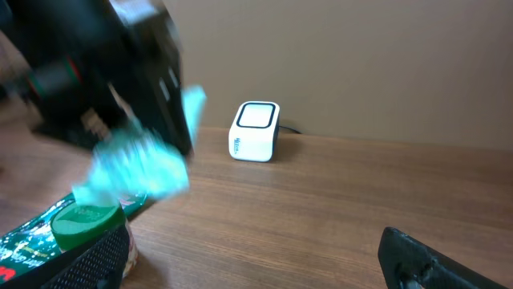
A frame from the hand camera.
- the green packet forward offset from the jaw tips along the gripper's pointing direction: 16.4 cm.
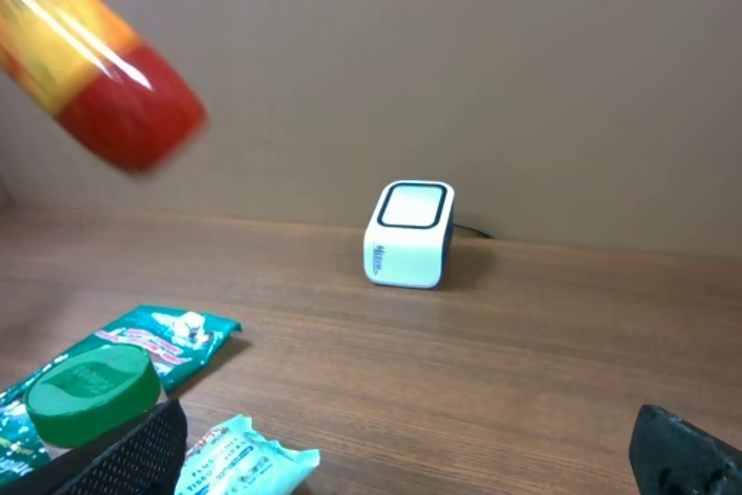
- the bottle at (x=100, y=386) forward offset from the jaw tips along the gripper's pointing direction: 13.8 cm.
